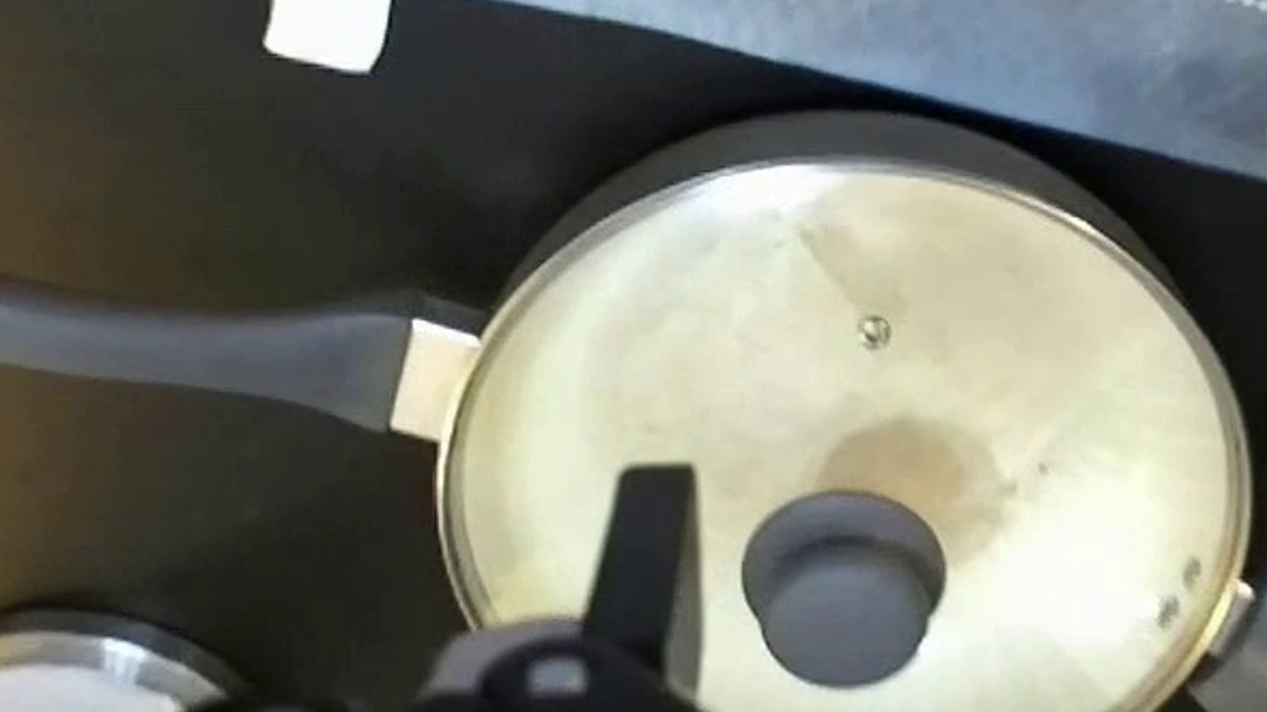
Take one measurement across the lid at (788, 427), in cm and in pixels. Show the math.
Physical span ~ 26.3 cm
Opposite edges: (497, 314), (1226, 599)
Apparent span = sqrt((1226 - 497)**2 + (599 - 314)**2) = 783 px
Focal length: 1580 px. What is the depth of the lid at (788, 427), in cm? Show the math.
Depth = focal length * physical span / apparent span = 1580 * 26.3 / 783 = 53.1 cm
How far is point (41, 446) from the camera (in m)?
0.607
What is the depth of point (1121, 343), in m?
0.513
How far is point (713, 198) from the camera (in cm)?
48.3
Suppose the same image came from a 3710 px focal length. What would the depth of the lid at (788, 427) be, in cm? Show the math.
Depth = focal length * physical span / apparent span = 3710 * 26.3 / 783 = 124.6 cm
